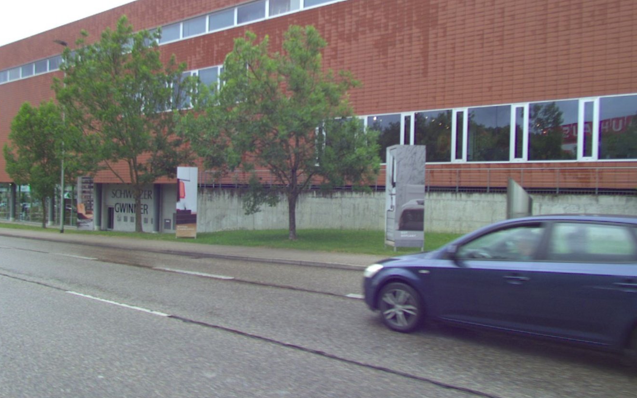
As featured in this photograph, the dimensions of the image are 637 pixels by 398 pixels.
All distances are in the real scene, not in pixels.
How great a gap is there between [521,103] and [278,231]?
1206 cm

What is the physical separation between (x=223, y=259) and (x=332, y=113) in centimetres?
594

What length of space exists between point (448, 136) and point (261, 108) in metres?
14.6

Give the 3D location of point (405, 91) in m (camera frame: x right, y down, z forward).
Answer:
(4.28, -5.21, 24.50)

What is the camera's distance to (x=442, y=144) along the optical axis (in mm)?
29047

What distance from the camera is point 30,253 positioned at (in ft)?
51.1

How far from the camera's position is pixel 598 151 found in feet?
67.7

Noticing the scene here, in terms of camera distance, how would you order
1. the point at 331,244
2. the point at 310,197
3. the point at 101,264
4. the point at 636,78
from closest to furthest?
the point at 101,264
the point at 331,244
the point at 636,78
the point at 310,197

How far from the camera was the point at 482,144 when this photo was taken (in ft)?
92.1

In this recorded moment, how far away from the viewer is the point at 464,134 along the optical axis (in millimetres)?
23125

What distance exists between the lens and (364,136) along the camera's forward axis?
1576 centimetres

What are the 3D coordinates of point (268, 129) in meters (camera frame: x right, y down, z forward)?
(-1.57, -2.12, 14.85)

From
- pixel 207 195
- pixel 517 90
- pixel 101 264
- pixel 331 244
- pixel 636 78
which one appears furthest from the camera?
pixel 207 195

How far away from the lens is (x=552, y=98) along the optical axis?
21.4m

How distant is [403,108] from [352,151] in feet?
31.1

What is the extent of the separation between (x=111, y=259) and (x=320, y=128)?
857 cm

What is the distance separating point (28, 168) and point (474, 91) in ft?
89.5

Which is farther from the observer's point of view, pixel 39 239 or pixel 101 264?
pixel 39 239

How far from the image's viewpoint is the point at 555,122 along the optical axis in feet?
116

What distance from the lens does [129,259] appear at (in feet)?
45.7

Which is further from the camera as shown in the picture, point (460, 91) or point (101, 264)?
point (460, 91)

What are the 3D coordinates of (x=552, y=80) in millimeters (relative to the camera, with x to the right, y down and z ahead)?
(9780, -4882, 21427)

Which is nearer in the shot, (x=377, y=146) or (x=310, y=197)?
(x=377, y=146)
